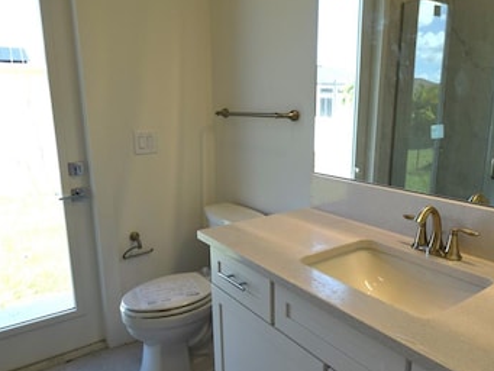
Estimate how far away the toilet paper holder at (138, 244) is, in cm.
214.5
